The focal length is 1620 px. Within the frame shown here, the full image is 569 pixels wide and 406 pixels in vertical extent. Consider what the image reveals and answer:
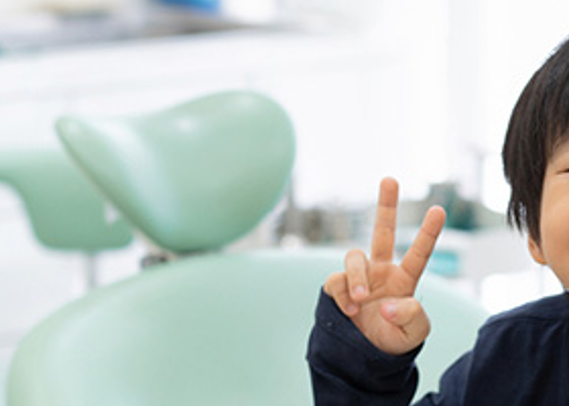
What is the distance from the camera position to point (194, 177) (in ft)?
5.23

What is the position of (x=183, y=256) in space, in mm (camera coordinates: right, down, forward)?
(-101, 55, 1651)

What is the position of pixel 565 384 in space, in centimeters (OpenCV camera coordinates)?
(21, 14, 121)

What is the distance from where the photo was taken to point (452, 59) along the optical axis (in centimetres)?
322

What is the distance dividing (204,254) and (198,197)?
3.1 inches

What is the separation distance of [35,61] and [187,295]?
1.31 meters

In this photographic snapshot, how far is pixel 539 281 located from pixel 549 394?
1.69 m

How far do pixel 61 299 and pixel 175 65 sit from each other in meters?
0.46

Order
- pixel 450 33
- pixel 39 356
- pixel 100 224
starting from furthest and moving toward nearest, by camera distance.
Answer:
pixel 450 33 → pixel 100 224 → pixel 39 356

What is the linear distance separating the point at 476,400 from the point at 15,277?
1664 millimetres

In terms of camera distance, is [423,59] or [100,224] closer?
[100,224]

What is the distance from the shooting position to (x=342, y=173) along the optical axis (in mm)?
3186

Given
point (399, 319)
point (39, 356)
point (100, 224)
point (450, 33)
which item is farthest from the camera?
point (450, 33)

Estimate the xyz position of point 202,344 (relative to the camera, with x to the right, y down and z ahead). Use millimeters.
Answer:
(-81, 139, 1602)

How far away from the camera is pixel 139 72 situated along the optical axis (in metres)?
2.90

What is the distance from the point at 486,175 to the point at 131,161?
0.82m

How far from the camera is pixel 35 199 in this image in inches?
88.6

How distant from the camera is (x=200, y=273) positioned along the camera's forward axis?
163cm

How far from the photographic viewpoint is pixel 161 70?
2.92 m

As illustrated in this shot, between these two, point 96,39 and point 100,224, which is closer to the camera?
point 100,224

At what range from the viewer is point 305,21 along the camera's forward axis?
3.31 m

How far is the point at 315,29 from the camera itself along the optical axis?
10.7 feet

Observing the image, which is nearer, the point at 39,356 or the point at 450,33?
the point at 39,356
